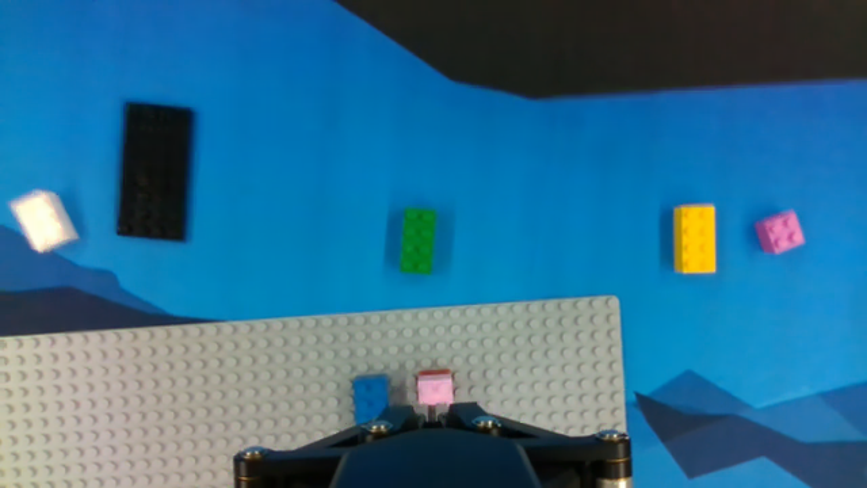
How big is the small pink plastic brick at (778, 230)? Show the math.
Actual size ≈ 1.8 cm
Endpoints: (774, 215), (785, 250)
Size in pixels = sqrt((785 - 774)^2 + (250 - 215)^2) = 37 px
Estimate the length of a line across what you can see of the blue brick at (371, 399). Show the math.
Actual size ≈ 1.7 cm
Endpoints: (354, 399), (388, 399)
Size in pixels = 388 - 354 = 34 px
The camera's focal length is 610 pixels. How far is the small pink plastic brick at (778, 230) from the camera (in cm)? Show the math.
Distance from the camera = focal length * actual size / size in pixels = 610 * 1.8 / 37 = 29.7 cm
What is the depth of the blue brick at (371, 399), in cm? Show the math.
Distance from the camera = focal length * actual size / size in pixels = 610 * 1.7 / 34 = 30.5 cm
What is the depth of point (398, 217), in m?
0.31
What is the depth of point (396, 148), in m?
0.31
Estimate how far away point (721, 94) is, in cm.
31.0
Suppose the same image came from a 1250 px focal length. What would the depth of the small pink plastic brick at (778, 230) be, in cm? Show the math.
Distance from the camera = focal length * actual size / size in pixels = 1250 * 1.8 / 37 = 60.8 cm
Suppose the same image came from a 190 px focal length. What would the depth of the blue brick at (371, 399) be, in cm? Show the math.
Distance from the camera = focal length * actual size / size in pixels = 190 * 1.7 / 34 = 9.5 cm
